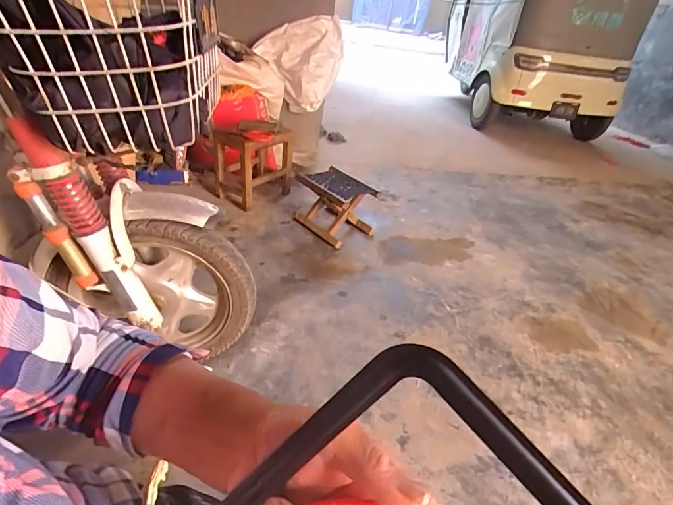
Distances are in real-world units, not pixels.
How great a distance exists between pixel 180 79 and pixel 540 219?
1.702m

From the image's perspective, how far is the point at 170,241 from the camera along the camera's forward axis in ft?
2.433

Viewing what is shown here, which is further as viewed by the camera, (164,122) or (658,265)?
(658,265)

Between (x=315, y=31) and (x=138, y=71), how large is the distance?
1.869 meters

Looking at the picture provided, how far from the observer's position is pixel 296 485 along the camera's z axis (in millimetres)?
224

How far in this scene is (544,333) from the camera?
1.178 m

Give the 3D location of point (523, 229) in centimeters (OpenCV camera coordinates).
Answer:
(82.4, -10.3, 169.4)

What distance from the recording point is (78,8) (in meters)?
0.432

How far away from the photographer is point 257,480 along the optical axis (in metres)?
0.228

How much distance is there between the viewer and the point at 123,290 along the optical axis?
27.93 inches

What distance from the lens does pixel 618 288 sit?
4.672 ft

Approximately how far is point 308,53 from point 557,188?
5.059 feet

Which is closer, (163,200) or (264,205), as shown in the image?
(163,200)

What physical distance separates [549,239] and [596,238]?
0.217 m

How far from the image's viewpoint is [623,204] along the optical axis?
2054mm

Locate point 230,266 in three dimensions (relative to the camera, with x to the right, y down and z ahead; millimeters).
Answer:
(-216, 28, 786)

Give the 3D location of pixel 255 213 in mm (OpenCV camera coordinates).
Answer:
(-343, -165, 1624)

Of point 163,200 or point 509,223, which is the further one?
point 509,223

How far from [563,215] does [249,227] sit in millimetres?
1458

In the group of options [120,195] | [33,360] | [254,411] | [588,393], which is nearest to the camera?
[254,411]

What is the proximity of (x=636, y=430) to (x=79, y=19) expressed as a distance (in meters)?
1.327

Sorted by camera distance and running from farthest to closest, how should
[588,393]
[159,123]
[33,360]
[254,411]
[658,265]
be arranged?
[658,265] > [588,393] > [159,123] > [33,360] > [254,411]

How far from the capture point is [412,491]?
0.190m
